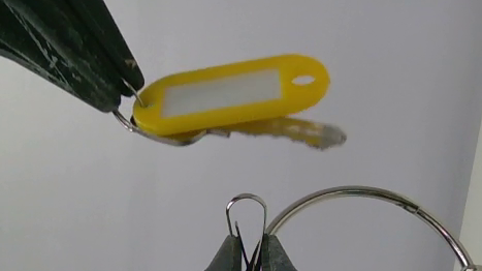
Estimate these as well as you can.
**What's the spacing between the jaw tips and the yellow tag at (284, 85)? A rough figure will do.**
roughly 7 centimetres

